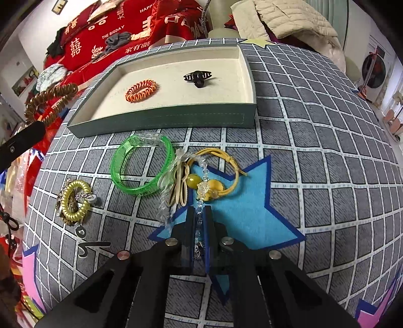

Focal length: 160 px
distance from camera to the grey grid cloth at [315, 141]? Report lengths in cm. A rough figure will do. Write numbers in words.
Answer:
fourteen centimetres
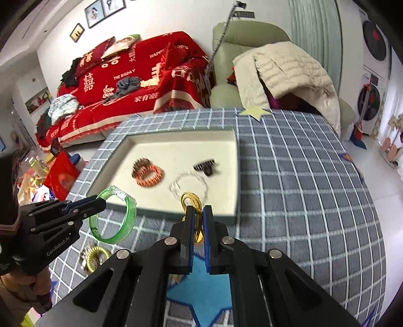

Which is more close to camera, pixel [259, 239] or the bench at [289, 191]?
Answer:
pixel [259, 239]
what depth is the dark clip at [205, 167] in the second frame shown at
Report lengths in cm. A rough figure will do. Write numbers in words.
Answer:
twenty-eight centimetres
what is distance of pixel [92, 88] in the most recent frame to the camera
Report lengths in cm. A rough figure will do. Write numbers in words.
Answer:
one hundred forty-seven centimetres
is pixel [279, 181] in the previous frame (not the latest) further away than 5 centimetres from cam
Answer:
yep
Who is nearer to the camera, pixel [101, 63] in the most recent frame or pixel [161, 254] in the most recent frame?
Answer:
pixel [161, 254] in the most recent frame
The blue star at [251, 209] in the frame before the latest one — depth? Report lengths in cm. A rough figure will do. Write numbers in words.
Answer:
twelve centimetres
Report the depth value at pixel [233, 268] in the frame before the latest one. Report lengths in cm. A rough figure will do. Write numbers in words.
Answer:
six centimetres
